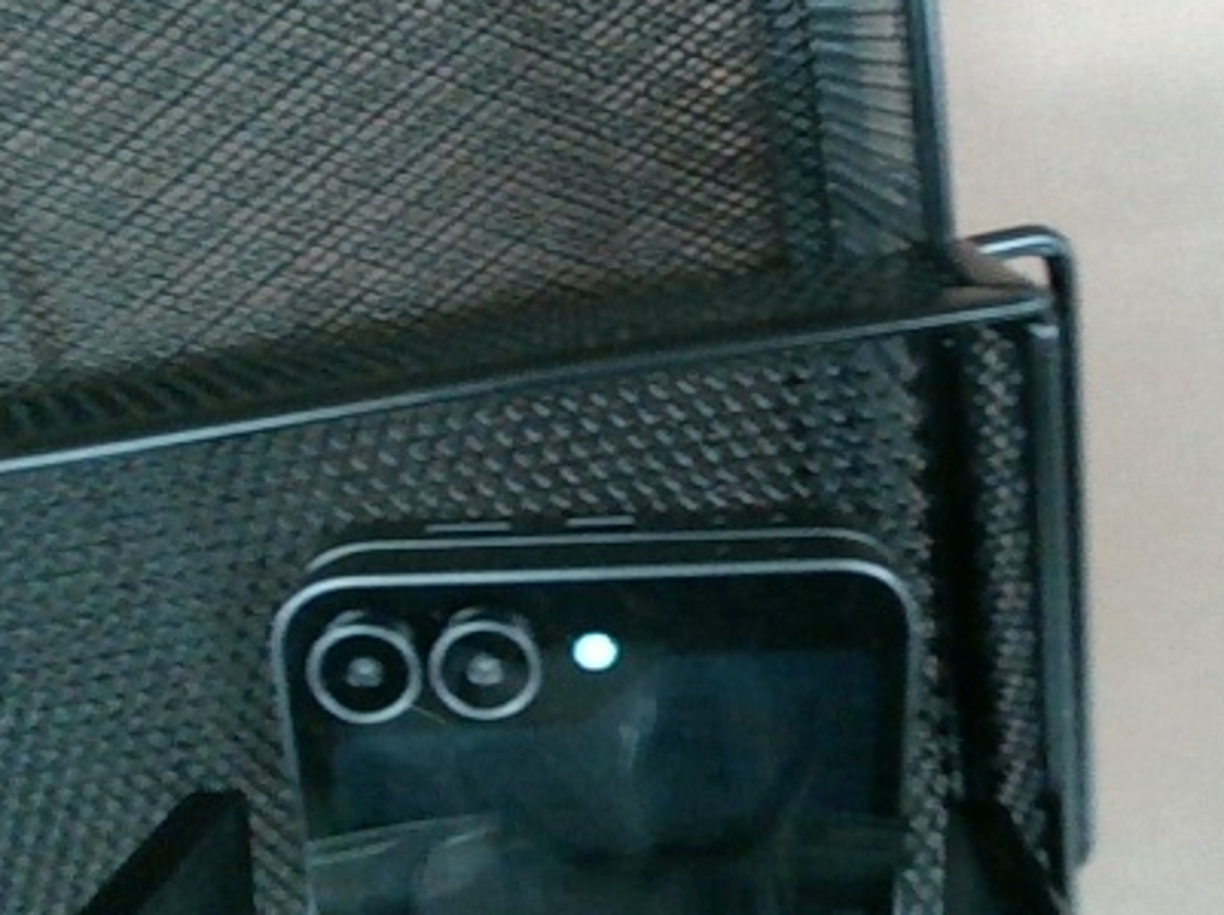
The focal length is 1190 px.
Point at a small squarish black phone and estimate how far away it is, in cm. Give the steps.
Position in the image: (596, 837)
Edge pixels: (312, 834), (905, 834)
Apparent span = 905 − 312 = 593 px
Actual span ≈ 6.9 cm
Depth = focal length × actual span ÷ apparent span = 1190 × 6.9 ÷ 593 = 13.8 cm
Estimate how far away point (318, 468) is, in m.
0.13
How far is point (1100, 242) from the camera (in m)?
0.27
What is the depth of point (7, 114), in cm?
24.1
